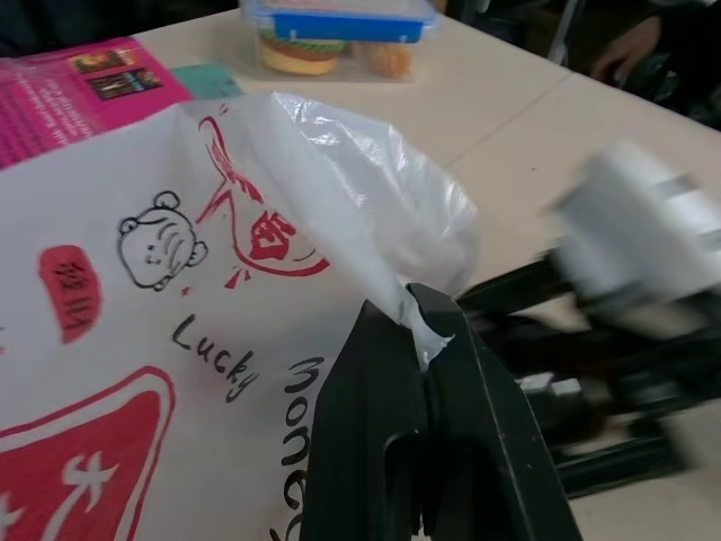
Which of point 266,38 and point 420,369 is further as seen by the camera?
point 266,38

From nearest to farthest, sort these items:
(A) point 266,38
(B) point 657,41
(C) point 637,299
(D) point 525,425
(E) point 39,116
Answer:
1. (D) point 525,425
2. (C) point 637,299
3. (E) point 39,116
4. (A) point 266,38
5. (B) point 657,41

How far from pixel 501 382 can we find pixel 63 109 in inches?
14.52

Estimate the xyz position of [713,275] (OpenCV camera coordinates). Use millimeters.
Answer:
(92, 1, 114)

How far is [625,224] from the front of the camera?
128 millimetres

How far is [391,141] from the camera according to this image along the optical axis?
10.9 centimetres

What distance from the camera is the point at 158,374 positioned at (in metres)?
0.135

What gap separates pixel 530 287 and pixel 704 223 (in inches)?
2.01

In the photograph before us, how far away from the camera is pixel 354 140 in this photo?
10.5 cm

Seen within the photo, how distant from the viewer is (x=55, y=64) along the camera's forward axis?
35.6 cm

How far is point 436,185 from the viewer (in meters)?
0.110

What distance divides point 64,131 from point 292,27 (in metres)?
0.234

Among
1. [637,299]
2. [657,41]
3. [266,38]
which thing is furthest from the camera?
[657,41]

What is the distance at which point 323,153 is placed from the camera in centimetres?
10.1

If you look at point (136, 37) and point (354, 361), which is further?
point (136, 37)

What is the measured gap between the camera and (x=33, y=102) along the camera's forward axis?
1.040ft

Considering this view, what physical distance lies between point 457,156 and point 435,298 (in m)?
0.368

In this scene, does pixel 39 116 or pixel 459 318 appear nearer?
pixel 459 318

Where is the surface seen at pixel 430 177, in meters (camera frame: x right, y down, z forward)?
(0.017, -0.023, 0.110)

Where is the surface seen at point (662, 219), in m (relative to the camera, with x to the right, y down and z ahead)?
(0.082, -0.014, 0.120)

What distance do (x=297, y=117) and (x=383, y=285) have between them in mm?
48

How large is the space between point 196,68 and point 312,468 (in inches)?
18.02

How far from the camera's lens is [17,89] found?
12.80 inches
